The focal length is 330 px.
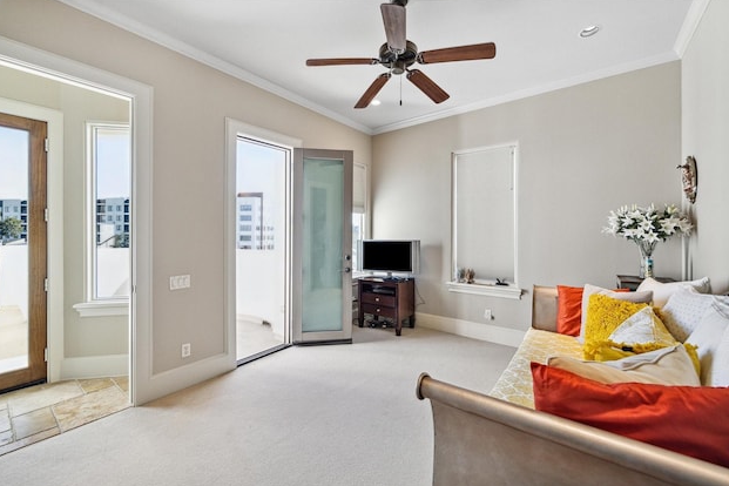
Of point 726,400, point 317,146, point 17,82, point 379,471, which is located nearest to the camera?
point 726,400

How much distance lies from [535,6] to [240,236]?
4.84 meters

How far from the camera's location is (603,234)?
3.31 metres

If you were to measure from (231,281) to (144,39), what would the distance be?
214cm

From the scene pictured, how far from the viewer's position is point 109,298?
10.4 feet

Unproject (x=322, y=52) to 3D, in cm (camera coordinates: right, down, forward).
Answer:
(-38, -174, 298)

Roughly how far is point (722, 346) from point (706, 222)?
1.65 m

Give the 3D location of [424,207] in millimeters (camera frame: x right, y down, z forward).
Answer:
(860, -513, 4684)

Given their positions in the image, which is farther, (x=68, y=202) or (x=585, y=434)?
(x=68, y=202)

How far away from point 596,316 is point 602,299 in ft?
0.44

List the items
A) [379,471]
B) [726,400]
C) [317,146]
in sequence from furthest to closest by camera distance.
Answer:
1. [317,146]
2. [379,471]
3. [726,400]

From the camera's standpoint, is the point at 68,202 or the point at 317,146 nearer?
the point at 68,202

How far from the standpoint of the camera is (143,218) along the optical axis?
257 cm

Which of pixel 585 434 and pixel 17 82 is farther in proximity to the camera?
pixel 17 82

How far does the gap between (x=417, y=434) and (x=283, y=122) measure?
338 centimetres

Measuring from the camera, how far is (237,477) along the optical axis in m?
1.76

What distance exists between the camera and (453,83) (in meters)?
3.61

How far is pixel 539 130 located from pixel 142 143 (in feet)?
12.9

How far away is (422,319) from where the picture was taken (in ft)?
15.4

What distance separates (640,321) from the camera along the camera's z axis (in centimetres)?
184

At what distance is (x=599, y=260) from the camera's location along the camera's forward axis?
11.0 feet

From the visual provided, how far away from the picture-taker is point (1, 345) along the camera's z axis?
8.85ft

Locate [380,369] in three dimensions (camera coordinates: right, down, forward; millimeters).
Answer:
(163, 1249, 3216)
